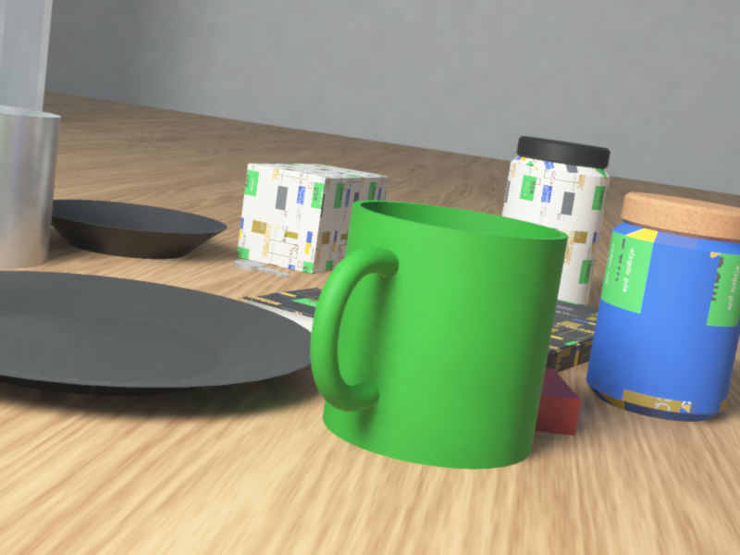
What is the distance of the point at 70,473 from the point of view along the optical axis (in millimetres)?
358

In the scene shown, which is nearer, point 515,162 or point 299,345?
point 299,345

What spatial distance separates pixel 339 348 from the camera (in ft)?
1.437

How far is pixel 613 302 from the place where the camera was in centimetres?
54.3

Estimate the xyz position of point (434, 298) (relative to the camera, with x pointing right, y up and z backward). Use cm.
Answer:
(2.4, -0.8, -40.7)

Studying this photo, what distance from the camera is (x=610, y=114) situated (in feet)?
10.906

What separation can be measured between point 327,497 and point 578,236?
450mm

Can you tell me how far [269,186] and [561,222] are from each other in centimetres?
21.7

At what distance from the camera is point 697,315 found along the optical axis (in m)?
0.522

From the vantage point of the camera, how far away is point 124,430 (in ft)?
1.335

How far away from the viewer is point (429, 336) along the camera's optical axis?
41.0 centimetres

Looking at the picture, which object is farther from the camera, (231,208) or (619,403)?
(231,208)

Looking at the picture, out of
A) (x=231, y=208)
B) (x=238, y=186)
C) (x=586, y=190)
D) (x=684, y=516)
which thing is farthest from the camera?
(x=238, y=186)

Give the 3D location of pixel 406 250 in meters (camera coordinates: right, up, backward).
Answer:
(0.014, 0.010, -0.409)

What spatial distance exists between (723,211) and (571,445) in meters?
0.140

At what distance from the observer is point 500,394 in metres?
0.419

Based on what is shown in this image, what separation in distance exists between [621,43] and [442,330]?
3.060 meters
